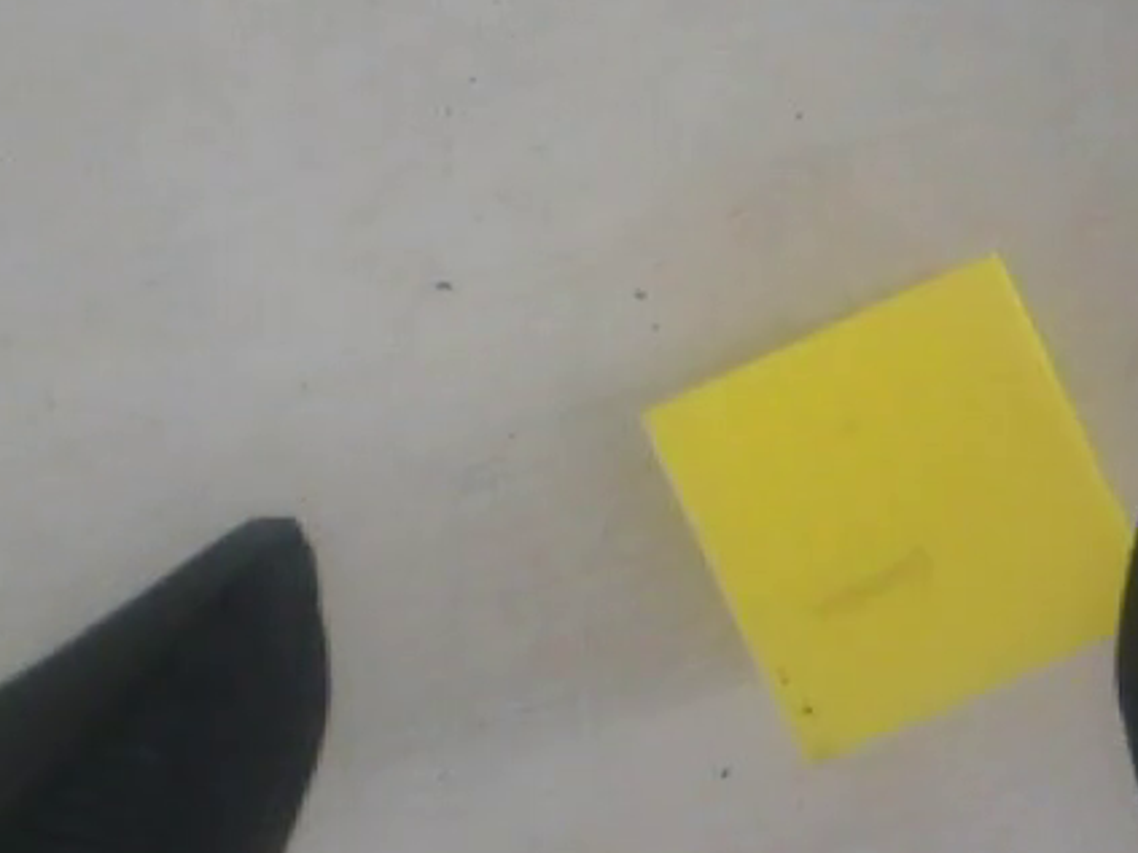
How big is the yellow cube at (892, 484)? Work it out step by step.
Real size ≈ 5.8 cm
Endpoints: (822, 332), (985, 687)
Apparent size = √((985 - 822)² + (687 - 332)²) = 391 px
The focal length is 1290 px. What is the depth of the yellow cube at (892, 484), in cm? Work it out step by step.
Depth = focal length × real size / apparent size = 1290 × 5.8 / 391 = 19.1 cm
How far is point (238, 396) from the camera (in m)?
0.26
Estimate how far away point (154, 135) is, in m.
0.27
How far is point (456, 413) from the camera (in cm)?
26.2
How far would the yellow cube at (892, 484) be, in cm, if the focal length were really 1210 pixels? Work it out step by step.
Depth = focal length × real size / apparent size = 1210 × 5.8 / 391 = 17.9 cm
